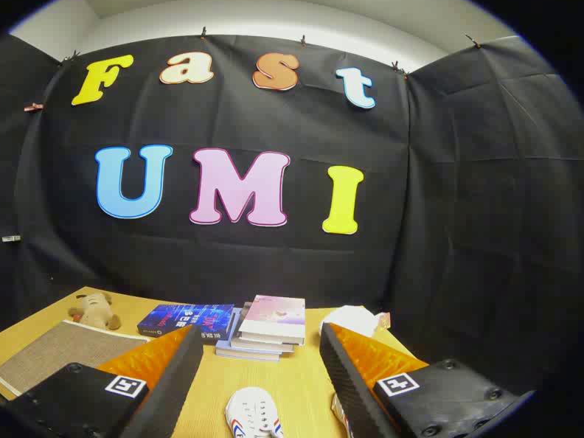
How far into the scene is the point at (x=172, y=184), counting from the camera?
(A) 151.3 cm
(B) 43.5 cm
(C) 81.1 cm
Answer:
C
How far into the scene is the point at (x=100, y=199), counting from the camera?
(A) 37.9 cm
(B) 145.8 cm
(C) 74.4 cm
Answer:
C
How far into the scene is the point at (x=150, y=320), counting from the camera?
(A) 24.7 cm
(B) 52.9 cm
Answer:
B
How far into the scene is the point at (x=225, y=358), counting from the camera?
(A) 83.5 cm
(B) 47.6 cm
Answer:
B
